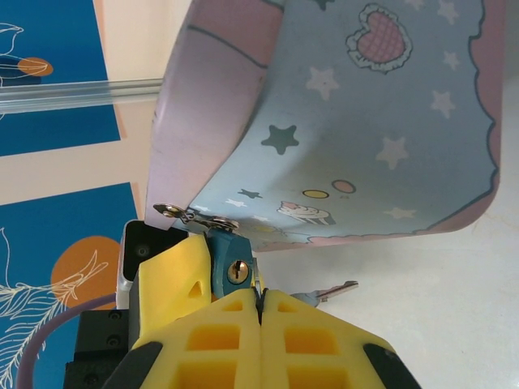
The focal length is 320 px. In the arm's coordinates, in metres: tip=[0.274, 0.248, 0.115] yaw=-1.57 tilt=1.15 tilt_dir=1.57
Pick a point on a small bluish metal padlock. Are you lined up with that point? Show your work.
Small bluish metal padlock: at (233, 262)
Spot straight below the gripper: (488, 230)
Error right in the picture ≈ -0.022 m
Error up in the picture ≈ 0.001 m
Picture right, in the arm's axes = (cos(yaw), sin(yaw)) = (cos(-1.57), sin(-1.57)) = (0.001, -1.000)
Picture up, in the arm's axes = (-sin(yaw), cos(yaw)) = (1.000, 0.001)
Move = error right · picture right + error up · picture up = -0.022 · (0.001, -1.000) + 0.001 · (1.000, 0.001) = (0.001, 0.022) m
Goal = tip + move = (0.274, 0.248) + (0.001, 0.022) = (0.275, 0.270) m
Distance to move = √(0.001² + 0.022²) = 0.022 m
Lined up (within 0.02 m)? 0.022 ≥ 0.02, so no
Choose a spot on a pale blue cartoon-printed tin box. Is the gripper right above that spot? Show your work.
Pale blue cartoon-printed tin box: at (365, 121)
Spot straight below the gripper: (488, 230)
Error right in the picture ≈ 0.006 m (measured in the arm's xy plane; from this camera angle, the point appears left of the landing spot)
Error up in the picture ≈ 0.054 m
Picture right, in the arm's axes = (cos(yaw), sin(yaw)) = (cos(-1.57), sin(-1.57)) = (0.001, -1.000)
Picture up, in the arm's axes = (-sin(yaw), cos(yaw)) = (1.000, 0.001)
Move = error right · picture right + error up · picture up = 0.006 · (0.001, -1.000) + 0.054 · (1.000, 0.001) = (0.054, -0.006) m
Goal = tip + move = (0.274, 0.248) + (0.054, -0.006) = (0.328, 0.242) m
Distance to move = √(0.054² + (-0.006)²) = 0.054 m
Lined up (within 0.02 m)? 0.054 ≥ 0.02, so no
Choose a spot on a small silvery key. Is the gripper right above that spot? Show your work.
Small silvery key: at (328, 292)
Spot straight below the gripper: (488, 230)
Error right in the picture ≈ -0.091 m
Error up in the picture ≈ -0.114 m
Picture right, in the arm's axes = (cos(yaw), sin(yaw)) = (cos(-1.57), sin(-1.57)) = (0.001, -1.000)
Picture up, in the arm's axes = (-sin(yaw), cos(yaw)) = (1.000, 0.001)
Move = error right · picture right + error up · picture up = -0.091 · (0.001, -1.000) + (-0.114) · (1.000, 0.001) = (-0.114, 0.091) m
Goal = tip + move = (0.274, 0.248) + (-0.114, 0.091) = (0.160, 0.339) m
Distance to move = √((-0.114)² + 0.091²) = 0.146 m
Lined up (within 0.02 m)? 0.146 ≥ 0.02, so no
